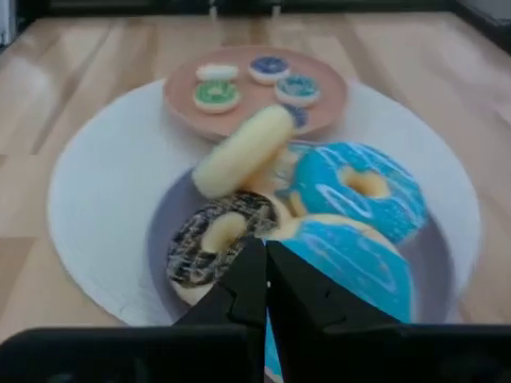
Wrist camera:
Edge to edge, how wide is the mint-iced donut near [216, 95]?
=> roughly 4.8 centimeters
